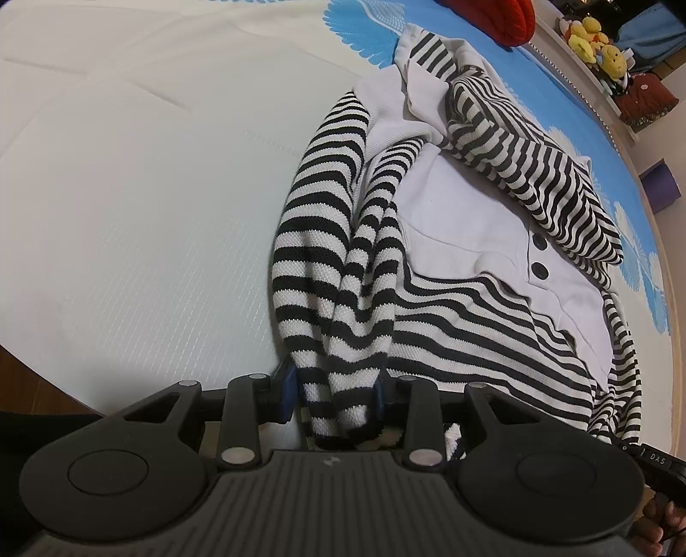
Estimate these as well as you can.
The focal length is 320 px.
What's the distance from my viewpoint to the striped sweater near <463, 266>? Tell me briefly. -> That's 22.9 cm.
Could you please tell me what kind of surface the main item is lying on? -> It is lying on a pale sheet with a blue pattern along one side, which looks like bedding.
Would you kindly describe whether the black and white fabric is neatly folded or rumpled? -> Rumpled and loosely bunched up
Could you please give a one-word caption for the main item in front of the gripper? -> Clothing
